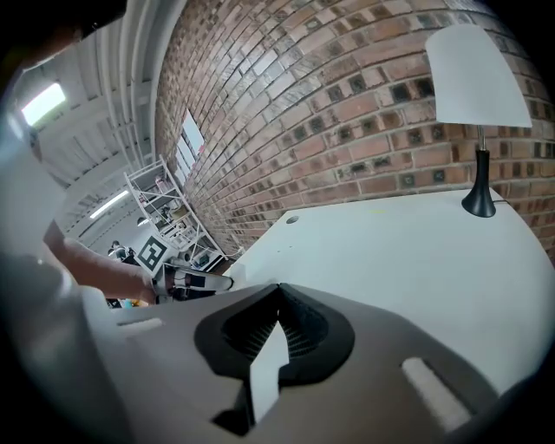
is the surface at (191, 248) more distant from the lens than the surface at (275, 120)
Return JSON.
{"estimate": true}
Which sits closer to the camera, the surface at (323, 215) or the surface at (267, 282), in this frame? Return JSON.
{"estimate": "surface at (267, 282)"}
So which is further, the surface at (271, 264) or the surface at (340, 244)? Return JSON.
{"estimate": "surface at (271, 264)"}
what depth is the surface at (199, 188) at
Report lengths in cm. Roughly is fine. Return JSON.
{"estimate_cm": 121}
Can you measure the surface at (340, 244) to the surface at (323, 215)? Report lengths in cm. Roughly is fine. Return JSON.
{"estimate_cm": 18}
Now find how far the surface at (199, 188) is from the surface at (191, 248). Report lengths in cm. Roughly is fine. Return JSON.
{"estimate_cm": 125}
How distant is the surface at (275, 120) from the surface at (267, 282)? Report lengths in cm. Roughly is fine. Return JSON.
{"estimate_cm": 54}
